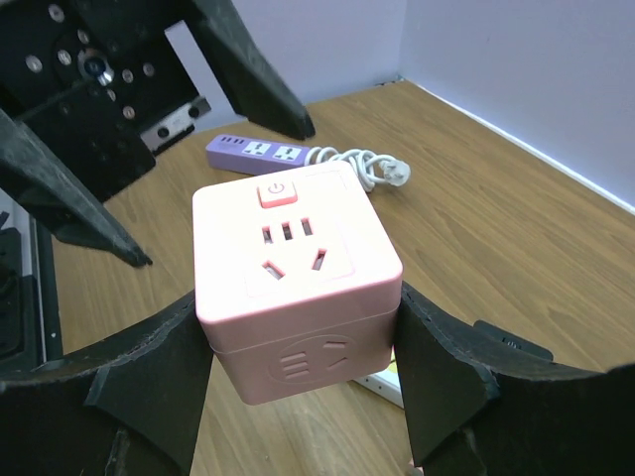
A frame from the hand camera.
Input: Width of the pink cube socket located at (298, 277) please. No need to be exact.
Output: approx. 6 cm
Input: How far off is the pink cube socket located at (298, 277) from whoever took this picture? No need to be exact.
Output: approx. 11 cm
